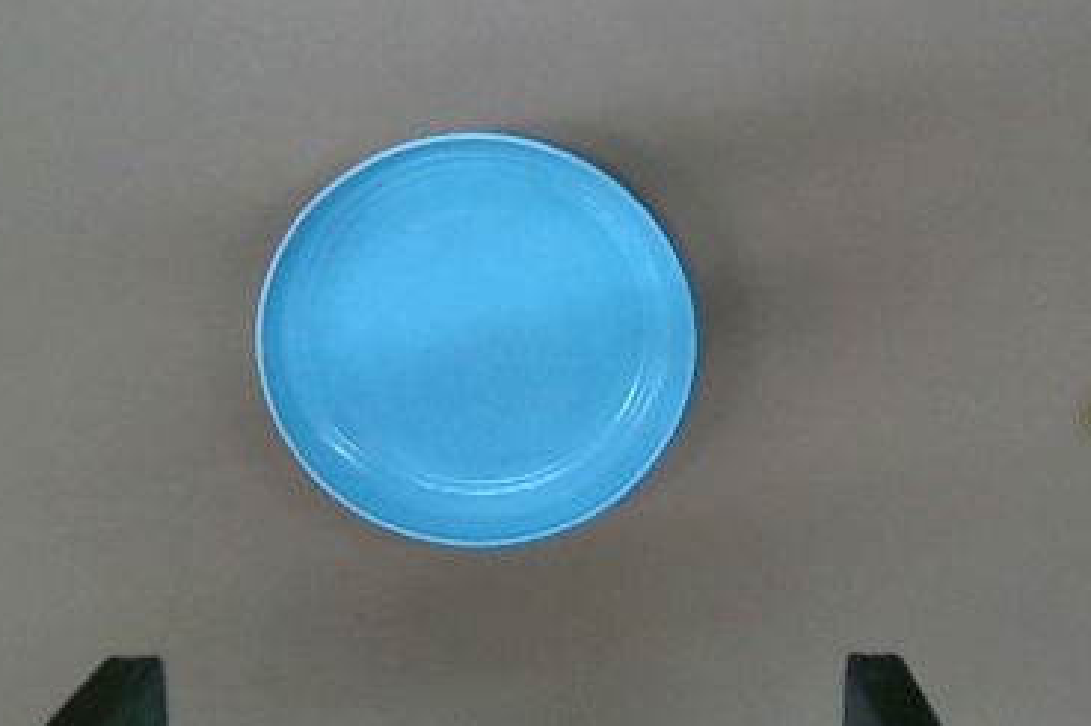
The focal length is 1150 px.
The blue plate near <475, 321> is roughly 19.7 cm across.
